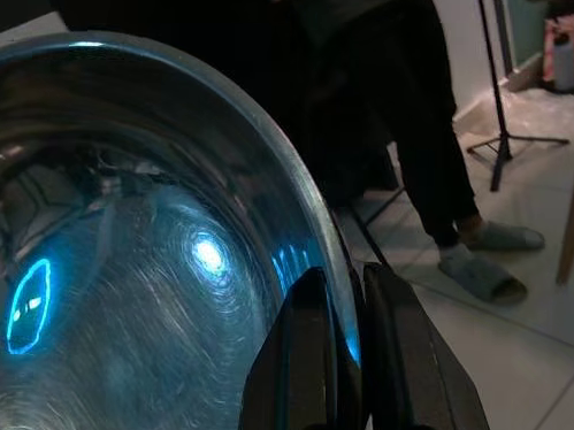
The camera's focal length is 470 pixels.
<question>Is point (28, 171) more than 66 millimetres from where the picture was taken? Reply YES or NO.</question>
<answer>YES</answer>
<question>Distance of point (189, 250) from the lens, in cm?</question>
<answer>about 12.7 centimetres</answer>
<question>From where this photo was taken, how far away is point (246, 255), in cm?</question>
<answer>about 12.0 centimetres</answer>
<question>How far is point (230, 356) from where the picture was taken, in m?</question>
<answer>about 0.116 metres</answer>
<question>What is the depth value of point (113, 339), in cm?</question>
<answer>about 12.8 centimetres</answer>
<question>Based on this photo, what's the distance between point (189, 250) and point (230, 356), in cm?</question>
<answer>about 3.1 centimetres</answer>
